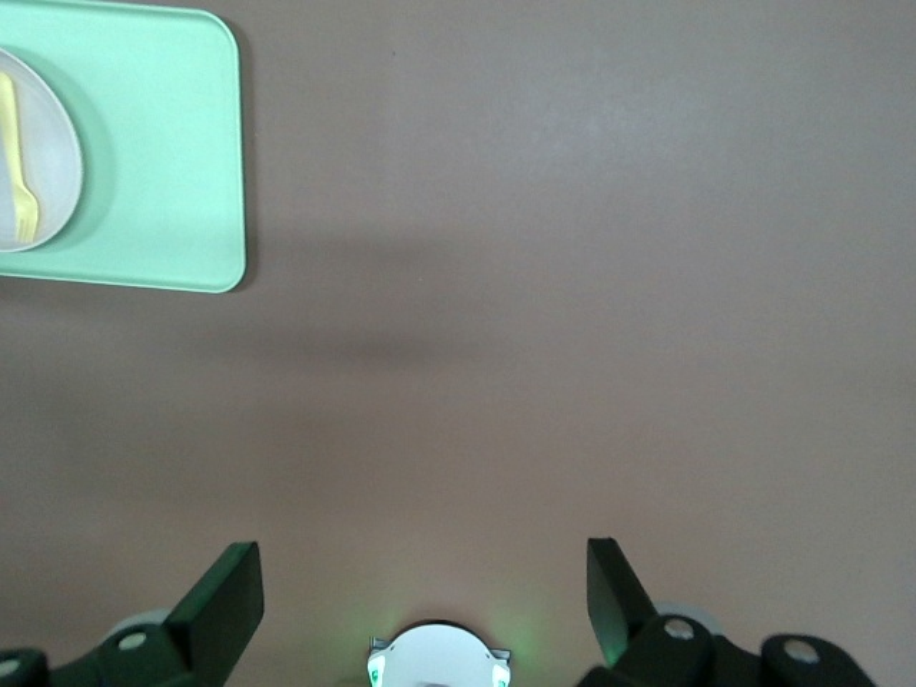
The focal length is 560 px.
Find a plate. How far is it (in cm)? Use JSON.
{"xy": [52, 158], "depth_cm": 55.3}
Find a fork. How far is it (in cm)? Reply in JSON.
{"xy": [23, 199], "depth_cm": 56.4}
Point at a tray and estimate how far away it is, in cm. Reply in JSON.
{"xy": [145, 78], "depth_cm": 52.8}
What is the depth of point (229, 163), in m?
0.55
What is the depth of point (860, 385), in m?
0.59
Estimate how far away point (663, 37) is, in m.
0.50
